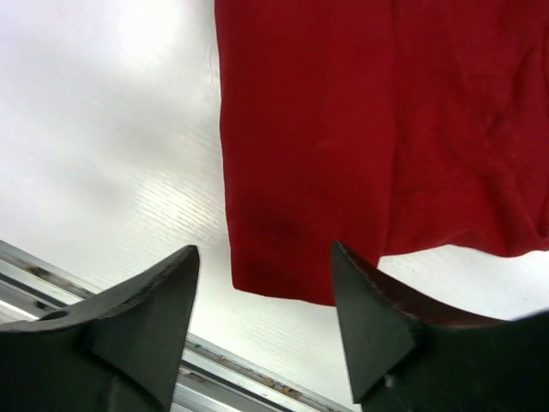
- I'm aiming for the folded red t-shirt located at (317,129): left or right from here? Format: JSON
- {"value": "right"}
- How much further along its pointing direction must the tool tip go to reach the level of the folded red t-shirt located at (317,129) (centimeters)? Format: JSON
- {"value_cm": 8.0}
